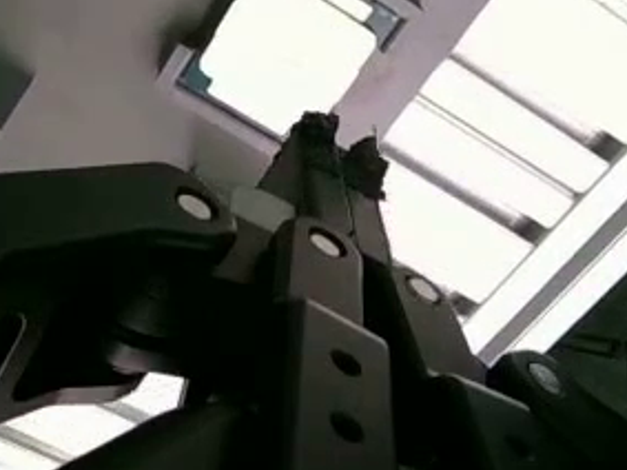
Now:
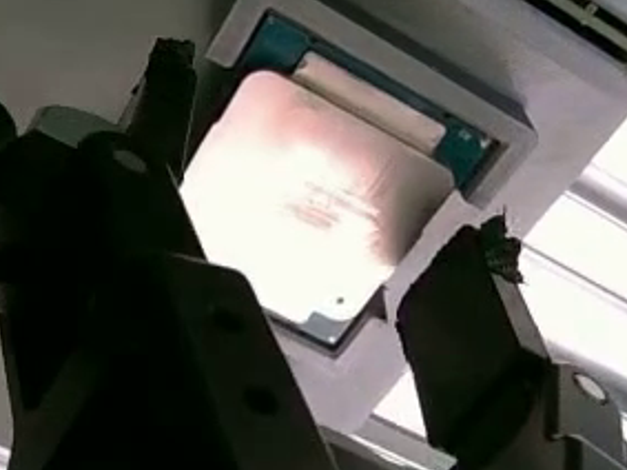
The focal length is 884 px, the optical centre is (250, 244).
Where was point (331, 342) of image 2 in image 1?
hidden
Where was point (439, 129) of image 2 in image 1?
[368, 9]
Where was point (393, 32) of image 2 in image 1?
out of view
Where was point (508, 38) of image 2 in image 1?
out of view
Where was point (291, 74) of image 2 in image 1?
out of view
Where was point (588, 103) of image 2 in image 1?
out of view
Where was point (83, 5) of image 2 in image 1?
out of view
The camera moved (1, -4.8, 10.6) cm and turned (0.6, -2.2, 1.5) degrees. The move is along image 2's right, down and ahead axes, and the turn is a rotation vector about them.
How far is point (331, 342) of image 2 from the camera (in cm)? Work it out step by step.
Match in image 1: hidden, so can't triangulate
Estimated depth: about 18.1 cm
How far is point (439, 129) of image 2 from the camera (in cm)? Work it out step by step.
Match in image 1: (368, 9)
Lens distortion: small
Without the rotation = (368, 9) rotated by (-0.6, 2.2, -1.5) degrees = (396, 14)
Disparity in y = 14 - 129 = -115 px
Pixels from centre = 14 - 244 = -230 px
Depth = (focal length * move down - pixels from centre * move ahead) / disparity = (884 * (-4.8) - (-230) * 10.6) / (-115) = (-4243.2 - (-2438)) / (-115) = -1805.2 / (-115) = 15.7 cm
